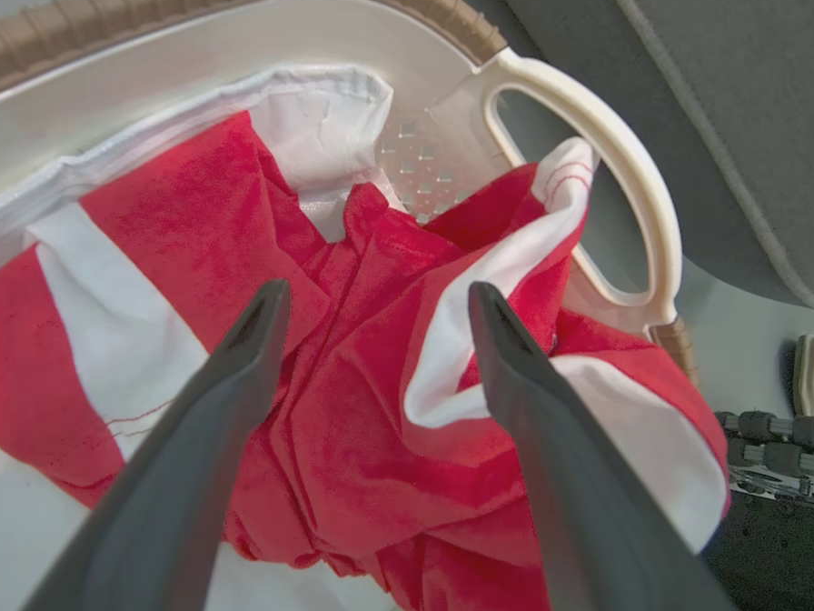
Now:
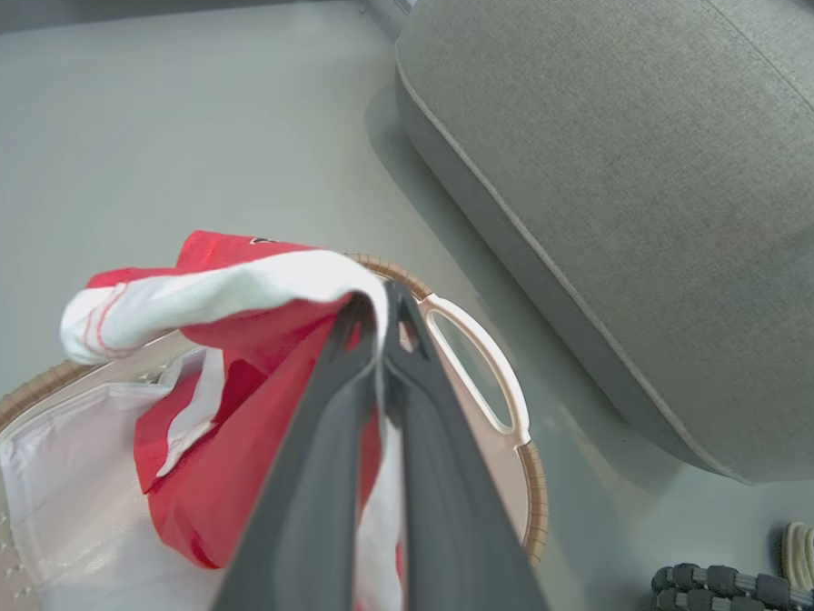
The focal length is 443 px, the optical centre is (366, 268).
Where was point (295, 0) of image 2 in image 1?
out of view
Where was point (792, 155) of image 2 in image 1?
out of view
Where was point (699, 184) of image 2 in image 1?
out of view
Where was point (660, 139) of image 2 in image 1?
out of view
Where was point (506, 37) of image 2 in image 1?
out of view
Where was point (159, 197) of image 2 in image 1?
out of view
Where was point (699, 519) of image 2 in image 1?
[725, 342]
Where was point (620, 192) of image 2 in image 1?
out of view
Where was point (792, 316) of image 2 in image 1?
out of view
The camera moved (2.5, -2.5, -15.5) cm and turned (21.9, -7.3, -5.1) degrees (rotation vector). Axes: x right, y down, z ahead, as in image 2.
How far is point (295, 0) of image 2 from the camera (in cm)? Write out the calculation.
In image 1: out of view, so can't triangulate
Estimated depth ≈ 64.6 cm
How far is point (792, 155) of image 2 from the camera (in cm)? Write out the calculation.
In image 1: out of view, so can't triangulate
Estimated depth ≈ 27.0 cm
